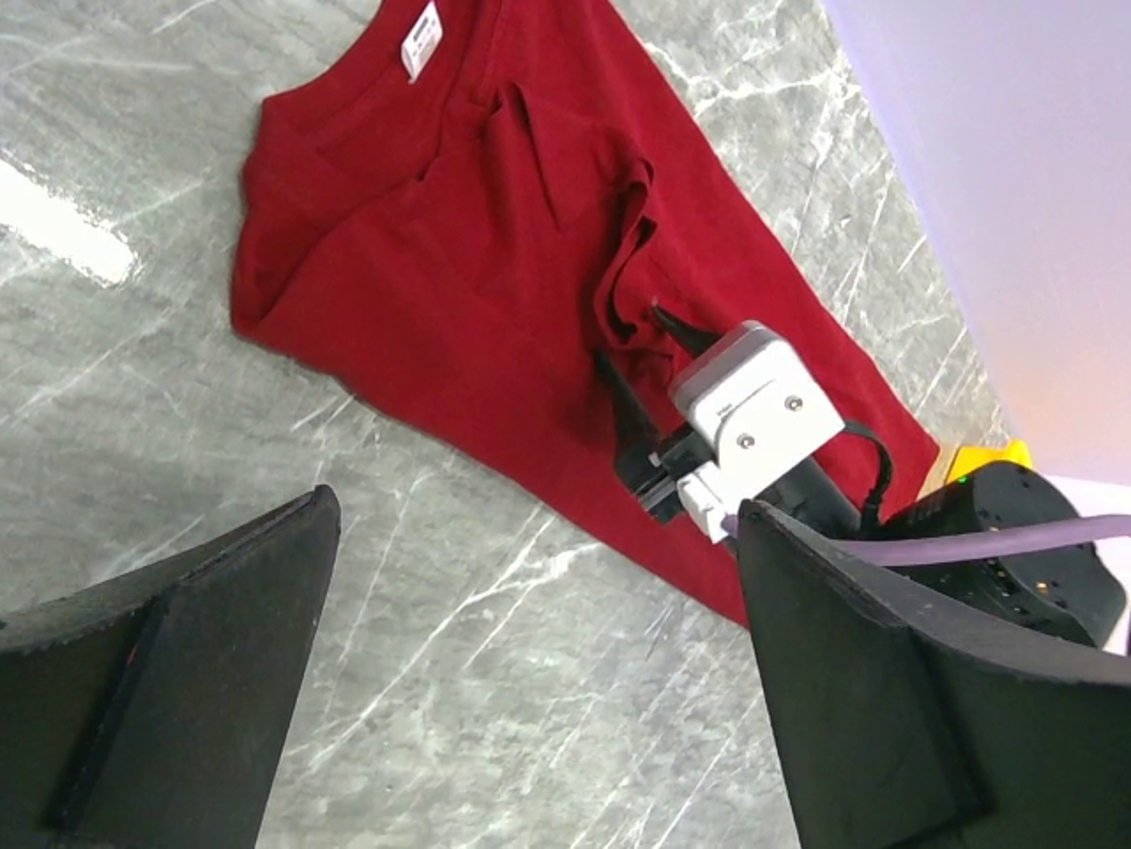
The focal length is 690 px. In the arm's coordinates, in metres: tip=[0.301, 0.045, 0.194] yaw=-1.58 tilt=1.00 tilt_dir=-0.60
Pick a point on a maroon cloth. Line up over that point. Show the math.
Maroon cloth: at (472, 225)
Going straight down, the gripper lands at: (262, 431)
Offset right in the image ≈ 0.095 m
Offset up in the image ≈ 0.093 m
Image right, in the arm's axes = (cos(yaw), sin(yaw)) = (cos(-1.58), sin(-1.58)) = (-0.009, -1.000)
Image up, in the arm's axes = (-sin(yaw), cos(yaw)) = (1.000, -0.009)
Move = offset right * image right + offset up * image up = 0.095 * (-0.009, -1.000) + 0.093 * (1.000, -0.009) = (0.092, -0.096) m
Goal = tip + move = (0.301, 0.045) + (0.092, -0.096) = (0.393, -0.051) m
Distance to move = sqrt(0.092^2 + (-0.096)^2) = 0.133 m
Lined up to begin with (within 0.02 m)? 0.133 >= 0.02, so no
